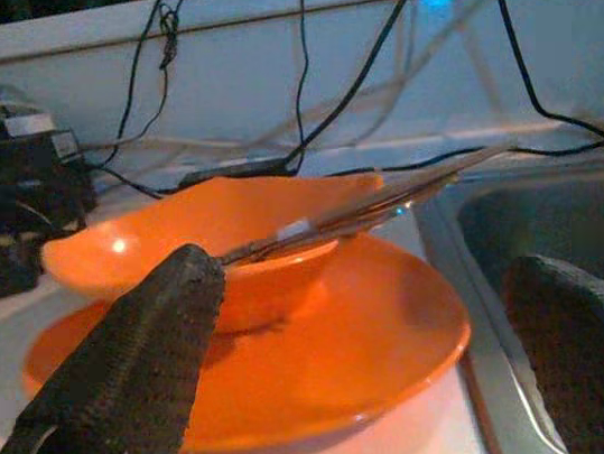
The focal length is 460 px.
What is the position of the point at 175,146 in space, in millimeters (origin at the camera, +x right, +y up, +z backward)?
(-165, 104, -606)

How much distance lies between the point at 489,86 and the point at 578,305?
524mm

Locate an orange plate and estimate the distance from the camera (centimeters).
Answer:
(332, 351), 23.4 centimeters

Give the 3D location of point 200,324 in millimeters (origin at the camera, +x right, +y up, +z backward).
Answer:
(-20, -19, -90)

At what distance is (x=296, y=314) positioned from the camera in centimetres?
27.1

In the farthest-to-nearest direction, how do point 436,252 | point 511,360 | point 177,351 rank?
point 436,252 > point 511,360 > point 177,351

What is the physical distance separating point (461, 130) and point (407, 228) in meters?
0.226

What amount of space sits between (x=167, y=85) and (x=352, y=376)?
1.590 feet

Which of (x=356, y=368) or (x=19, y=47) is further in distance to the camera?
(x=19, y=47)

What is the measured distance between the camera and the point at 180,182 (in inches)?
22.02

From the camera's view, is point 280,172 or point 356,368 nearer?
point 356,368

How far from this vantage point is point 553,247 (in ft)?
1.568

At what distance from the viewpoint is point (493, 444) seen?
0.168 m

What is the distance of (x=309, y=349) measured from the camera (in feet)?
0.787

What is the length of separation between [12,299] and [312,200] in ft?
0.863

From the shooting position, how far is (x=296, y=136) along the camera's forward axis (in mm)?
573

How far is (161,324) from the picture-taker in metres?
0.074

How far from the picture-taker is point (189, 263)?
0.090 m
